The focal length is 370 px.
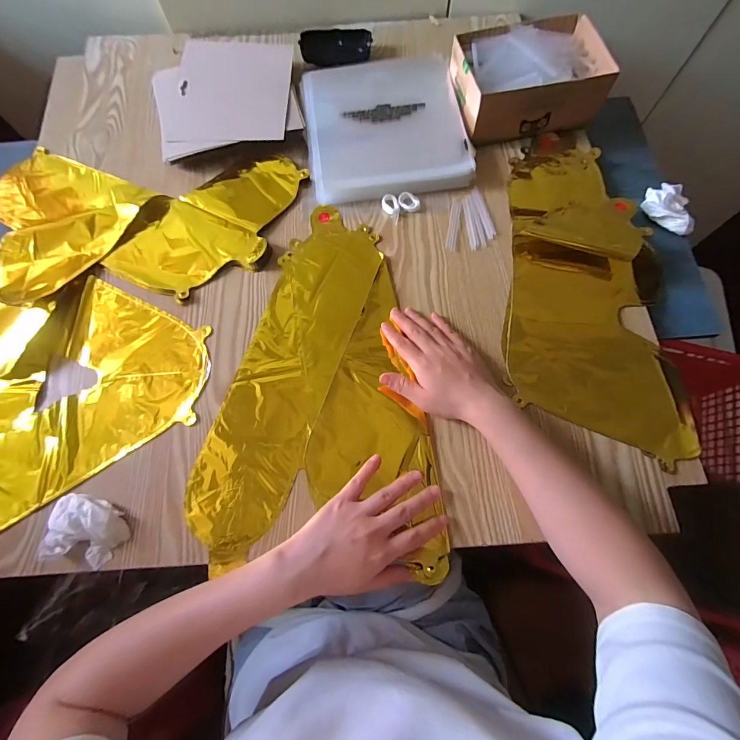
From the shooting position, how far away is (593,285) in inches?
17.85

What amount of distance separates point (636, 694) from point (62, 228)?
769mm

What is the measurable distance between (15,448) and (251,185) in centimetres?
42.8

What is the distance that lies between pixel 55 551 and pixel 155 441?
13.5cm

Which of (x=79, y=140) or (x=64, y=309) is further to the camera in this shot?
(x=79, y=140)

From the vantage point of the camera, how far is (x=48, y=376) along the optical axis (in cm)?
44.0

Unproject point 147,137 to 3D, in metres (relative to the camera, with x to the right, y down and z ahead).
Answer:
(-0.338, -0.354, 0.562)

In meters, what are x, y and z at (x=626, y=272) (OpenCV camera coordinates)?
(0.334, -0.128, 0.481)

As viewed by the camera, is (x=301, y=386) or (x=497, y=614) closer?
(x=301, y=386)

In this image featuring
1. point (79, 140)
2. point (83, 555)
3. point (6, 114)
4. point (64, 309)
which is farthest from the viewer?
point (6, 114)

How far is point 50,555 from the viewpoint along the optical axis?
1.211ft

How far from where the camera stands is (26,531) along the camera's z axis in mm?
389

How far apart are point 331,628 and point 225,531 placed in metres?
0.162

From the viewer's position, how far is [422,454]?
394 millimetres

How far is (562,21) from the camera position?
52.2 cm

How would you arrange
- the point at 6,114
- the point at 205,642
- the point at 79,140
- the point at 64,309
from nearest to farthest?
the point at 205,642 → the point at 64,309 → the point at 79,140 → the point at 6,114

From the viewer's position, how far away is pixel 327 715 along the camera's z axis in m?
0.262

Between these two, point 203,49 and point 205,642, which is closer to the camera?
point 205,642

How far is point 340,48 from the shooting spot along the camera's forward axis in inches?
23.31

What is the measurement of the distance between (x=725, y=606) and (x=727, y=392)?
0.398 metres

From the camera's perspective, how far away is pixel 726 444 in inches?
28.32

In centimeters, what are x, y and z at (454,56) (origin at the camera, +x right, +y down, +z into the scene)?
(11.7, -43.0, 50.7)

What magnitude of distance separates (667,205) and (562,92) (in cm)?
20.1
